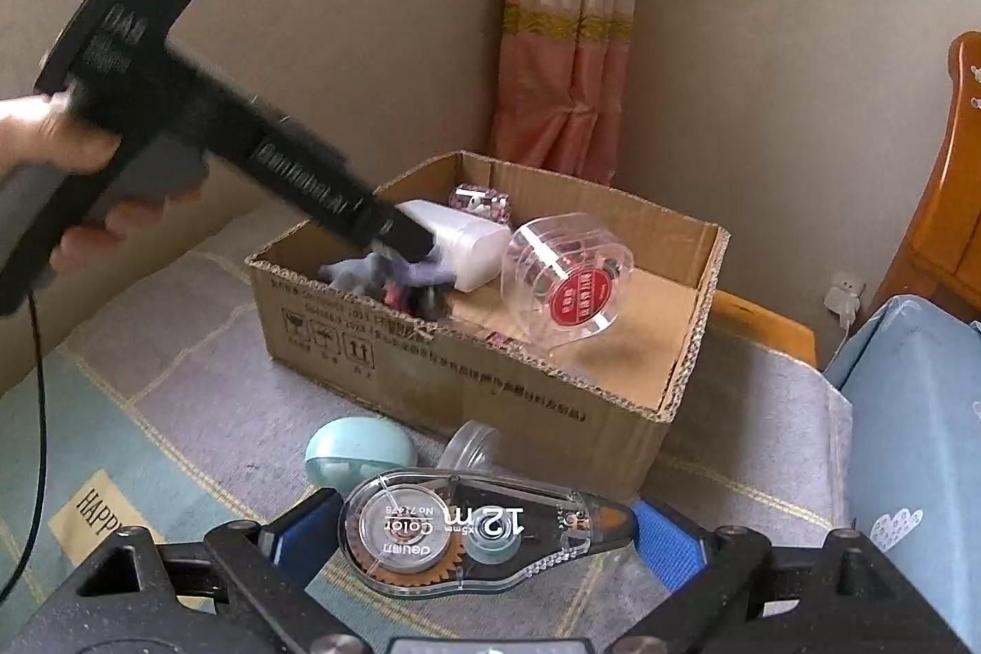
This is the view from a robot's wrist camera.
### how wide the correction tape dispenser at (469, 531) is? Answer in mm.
32 mm

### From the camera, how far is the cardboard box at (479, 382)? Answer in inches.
9.7 in

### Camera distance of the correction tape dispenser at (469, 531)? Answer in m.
0.128 m

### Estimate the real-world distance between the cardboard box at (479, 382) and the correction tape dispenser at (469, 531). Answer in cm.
12.4 cm

